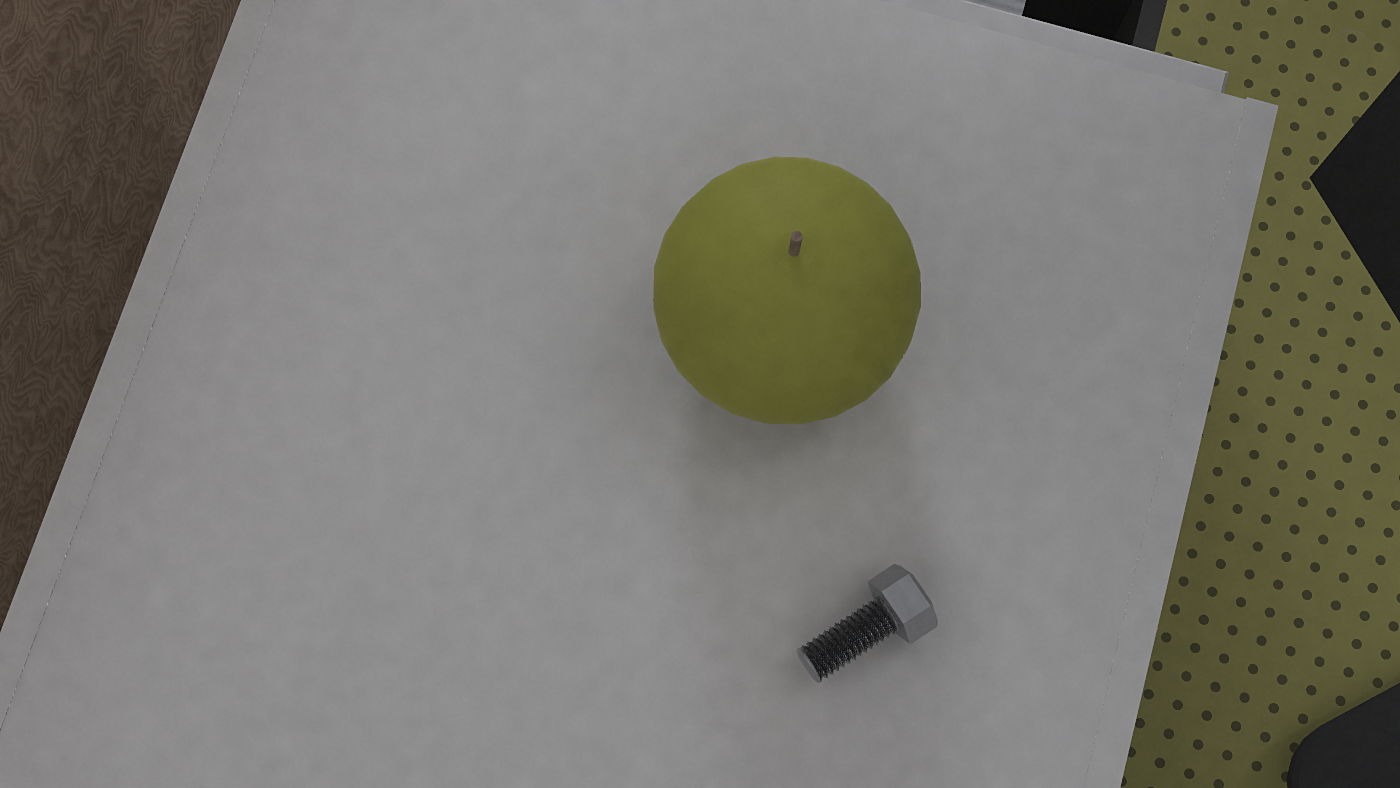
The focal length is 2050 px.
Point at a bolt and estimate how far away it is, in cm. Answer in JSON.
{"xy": [872, 623], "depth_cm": 48.2}
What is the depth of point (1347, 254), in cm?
80.3
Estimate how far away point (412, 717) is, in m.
0.49
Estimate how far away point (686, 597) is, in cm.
49.4
